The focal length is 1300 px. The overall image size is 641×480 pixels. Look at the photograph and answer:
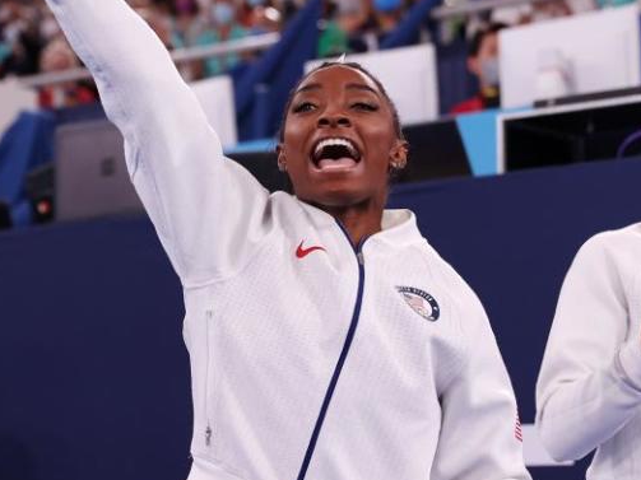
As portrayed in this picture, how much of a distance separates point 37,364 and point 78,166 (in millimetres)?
895

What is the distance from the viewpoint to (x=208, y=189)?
2.17m

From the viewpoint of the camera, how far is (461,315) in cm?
229

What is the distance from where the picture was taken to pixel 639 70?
5.26 m

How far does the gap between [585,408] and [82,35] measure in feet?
3.83

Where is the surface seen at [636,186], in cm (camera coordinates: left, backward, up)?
(-94, -382, 16)

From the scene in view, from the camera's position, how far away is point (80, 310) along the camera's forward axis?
4.65 m

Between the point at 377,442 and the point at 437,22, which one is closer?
the point at 377,442

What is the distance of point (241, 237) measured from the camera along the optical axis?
2.24 metres

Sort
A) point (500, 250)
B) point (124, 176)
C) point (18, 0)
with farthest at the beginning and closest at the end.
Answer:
point (18, 0) > point (124, 176) > point (500, 250)

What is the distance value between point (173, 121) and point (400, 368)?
55 cm

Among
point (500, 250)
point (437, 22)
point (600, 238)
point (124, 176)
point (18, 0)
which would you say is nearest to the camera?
point (600, 238)

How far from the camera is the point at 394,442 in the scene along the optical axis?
2148 mm

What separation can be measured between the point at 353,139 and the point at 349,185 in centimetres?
9

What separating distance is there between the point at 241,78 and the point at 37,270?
311cm

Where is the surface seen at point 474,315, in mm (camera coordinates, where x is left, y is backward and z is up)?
(-277, -2332, -135)

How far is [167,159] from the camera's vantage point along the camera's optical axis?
213 cm

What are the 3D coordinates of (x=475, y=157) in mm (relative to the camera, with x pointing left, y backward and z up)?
(-617, -5142, 329)

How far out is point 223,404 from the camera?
2152 mm

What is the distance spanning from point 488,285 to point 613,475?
149 centimetres

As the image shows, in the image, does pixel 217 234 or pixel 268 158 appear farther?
pixel 268 158

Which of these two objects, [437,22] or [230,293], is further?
[437,22]

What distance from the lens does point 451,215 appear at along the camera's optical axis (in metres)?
4.14
